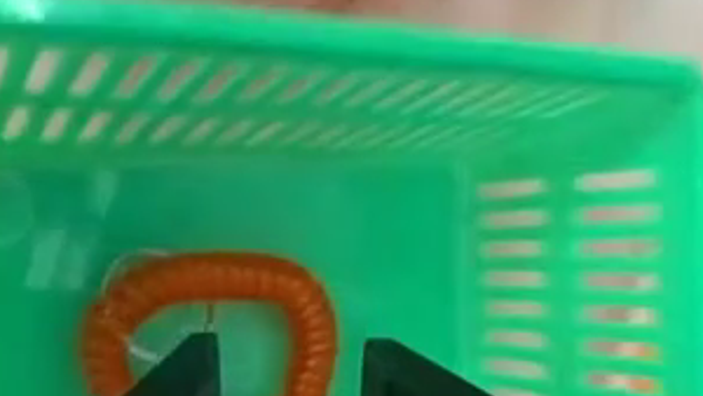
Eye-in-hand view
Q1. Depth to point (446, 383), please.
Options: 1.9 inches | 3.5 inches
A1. 3.5 inches

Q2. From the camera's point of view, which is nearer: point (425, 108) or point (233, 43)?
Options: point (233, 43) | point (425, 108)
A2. point (233, 43)

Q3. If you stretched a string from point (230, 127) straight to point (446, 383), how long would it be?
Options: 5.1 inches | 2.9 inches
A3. 2.9 inches

